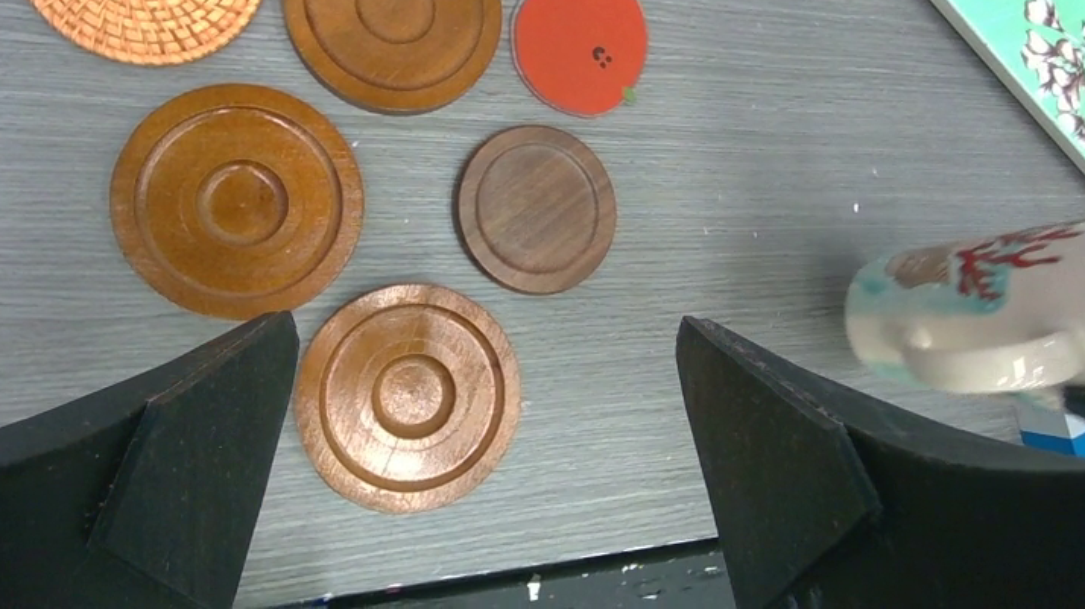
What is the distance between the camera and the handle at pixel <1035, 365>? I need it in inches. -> 9.9 inches.
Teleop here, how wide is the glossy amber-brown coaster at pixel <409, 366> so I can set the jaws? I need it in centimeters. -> 10.7 centimeters.
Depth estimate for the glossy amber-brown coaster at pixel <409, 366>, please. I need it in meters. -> 0.319 meters.
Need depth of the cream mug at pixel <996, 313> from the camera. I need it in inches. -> 11.0 inches.
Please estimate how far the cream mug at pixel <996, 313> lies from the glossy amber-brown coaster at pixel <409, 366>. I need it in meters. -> 0.262 meters.
